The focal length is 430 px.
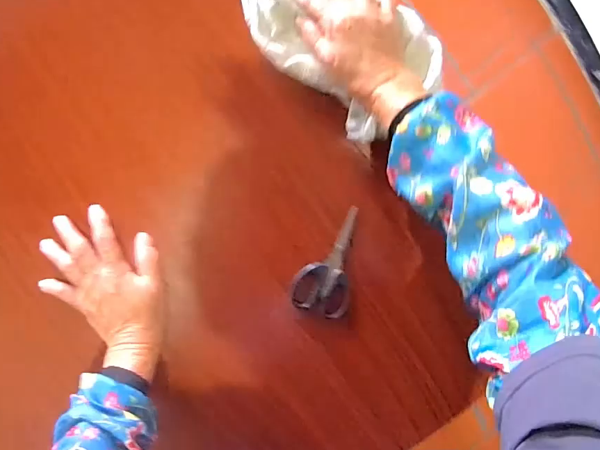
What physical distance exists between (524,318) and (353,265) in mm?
220

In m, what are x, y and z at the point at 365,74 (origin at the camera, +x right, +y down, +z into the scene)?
(0.064, -0.135, 0.373)

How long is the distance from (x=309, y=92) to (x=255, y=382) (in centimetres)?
31.5

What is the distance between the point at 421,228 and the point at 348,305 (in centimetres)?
11.4

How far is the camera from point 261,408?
0.458m

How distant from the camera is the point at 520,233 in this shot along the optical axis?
0.277 meters

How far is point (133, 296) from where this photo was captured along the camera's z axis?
0.391 meters

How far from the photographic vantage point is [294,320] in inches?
17.61

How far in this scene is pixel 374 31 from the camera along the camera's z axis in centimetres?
36.9

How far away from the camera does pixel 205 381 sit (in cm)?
45.1

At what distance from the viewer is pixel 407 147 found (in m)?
0.350

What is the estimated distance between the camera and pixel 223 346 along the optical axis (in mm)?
446

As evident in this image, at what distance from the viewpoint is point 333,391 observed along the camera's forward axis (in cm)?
46.1

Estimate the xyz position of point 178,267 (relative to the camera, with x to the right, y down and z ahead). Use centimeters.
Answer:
(-12.6, 4.5, 43.4)

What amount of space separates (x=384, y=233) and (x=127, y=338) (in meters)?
0.285

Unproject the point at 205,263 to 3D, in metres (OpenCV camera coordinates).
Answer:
(-0.097, 0.039, 0.434)

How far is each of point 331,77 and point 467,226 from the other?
19.7 centimetres
